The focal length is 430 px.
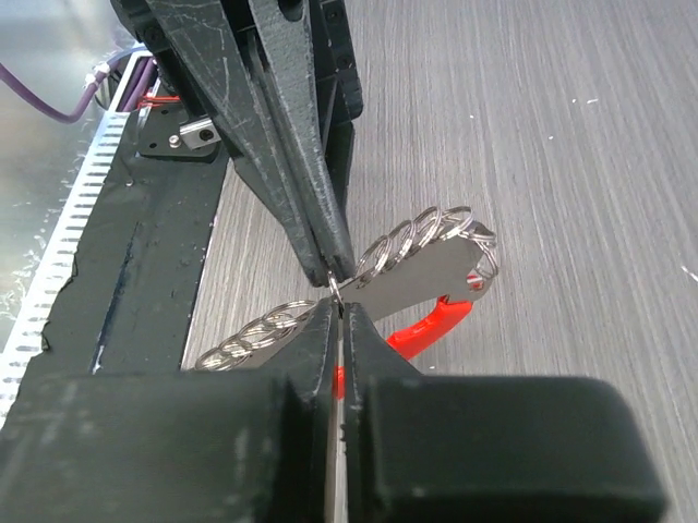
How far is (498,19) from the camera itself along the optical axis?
459 mm

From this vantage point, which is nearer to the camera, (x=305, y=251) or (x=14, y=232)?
(x=305, y=251)

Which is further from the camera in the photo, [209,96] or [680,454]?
[680,454]

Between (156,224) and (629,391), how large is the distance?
36.5cm

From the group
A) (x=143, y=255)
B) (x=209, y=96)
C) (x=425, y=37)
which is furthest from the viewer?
(x=425, y=37)

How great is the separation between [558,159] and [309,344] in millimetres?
348

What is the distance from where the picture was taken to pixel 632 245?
33.1cm

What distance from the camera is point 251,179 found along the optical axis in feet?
0.57

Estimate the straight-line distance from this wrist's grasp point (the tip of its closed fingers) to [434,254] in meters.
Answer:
0.04

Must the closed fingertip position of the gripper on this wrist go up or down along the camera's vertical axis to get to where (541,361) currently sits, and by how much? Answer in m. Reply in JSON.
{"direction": "down", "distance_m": 0.051}

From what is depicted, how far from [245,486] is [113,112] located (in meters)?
0.45

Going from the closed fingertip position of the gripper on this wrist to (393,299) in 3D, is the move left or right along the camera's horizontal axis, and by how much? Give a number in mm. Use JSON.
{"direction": "right", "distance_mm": 19}

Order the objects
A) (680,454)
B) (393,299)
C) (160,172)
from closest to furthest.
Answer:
(393,299) < (680,454) < (160,172)

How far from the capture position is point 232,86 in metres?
0.12

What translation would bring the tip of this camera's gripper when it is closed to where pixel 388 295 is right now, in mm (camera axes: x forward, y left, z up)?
(13, -17, 5)

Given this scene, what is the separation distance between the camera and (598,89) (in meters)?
0.41

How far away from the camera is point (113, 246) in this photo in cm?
33.1

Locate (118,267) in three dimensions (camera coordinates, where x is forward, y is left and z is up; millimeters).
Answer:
(323, 177, -5)

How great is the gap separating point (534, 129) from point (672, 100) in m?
0.14

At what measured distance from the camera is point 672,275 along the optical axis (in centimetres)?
31.9

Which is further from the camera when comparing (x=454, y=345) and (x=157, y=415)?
(x=454, y=345)

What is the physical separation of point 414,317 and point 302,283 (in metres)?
0.09

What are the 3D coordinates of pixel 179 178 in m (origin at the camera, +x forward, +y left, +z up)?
(0.362, 0.146, 0.071)

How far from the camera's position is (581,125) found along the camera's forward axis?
38.8 cm

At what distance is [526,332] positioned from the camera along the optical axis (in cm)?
29.9

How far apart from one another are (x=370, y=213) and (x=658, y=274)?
224mm

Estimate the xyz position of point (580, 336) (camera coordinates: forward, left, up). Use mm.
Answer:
(298, -162, -53)
